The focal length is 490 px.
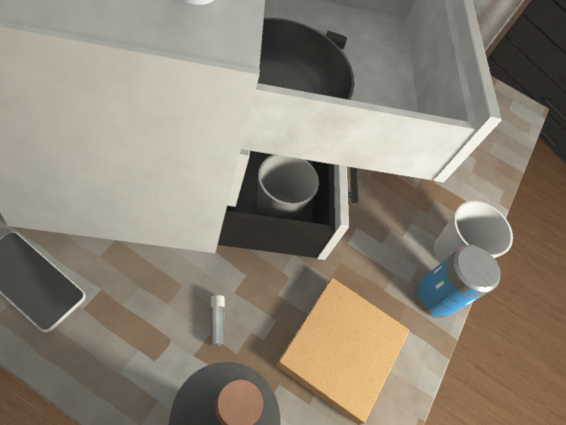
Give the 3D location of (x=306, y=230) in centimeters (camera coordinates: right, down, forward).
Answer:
(3.1, 2.4, 66.0)

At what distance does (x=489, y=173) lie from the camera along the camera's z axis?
35.64 inches

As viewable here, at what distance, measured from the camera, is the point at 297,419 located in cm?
62.2

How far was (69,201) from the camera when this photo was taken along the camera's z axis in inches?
23.45

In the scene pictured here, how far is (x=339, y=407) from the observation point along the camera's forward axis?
62.6 cm

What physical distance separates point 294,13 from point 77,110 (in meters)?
0.316

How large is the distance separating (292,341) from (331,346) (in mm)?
53

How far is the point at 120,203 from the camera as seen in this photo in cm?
59.5

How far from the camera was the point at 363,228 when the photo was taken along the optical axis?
785 millimetres

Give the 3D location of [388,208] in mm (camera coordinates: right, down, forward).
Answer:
(174, -6, 815)

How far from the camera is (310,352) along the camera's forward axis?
643mm

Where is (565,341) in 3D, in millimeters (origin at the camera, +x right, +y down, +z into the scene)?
(857, 390, 1513)

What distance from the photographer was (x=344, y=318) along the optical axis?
26.67 inches

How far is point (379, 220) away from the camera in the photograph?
80.0cm

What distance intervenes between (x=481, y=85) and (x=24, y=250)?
0.583 meters

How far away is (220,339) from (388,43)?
44.1 cm

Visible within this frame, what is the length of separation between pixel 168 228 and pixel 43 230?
180mm
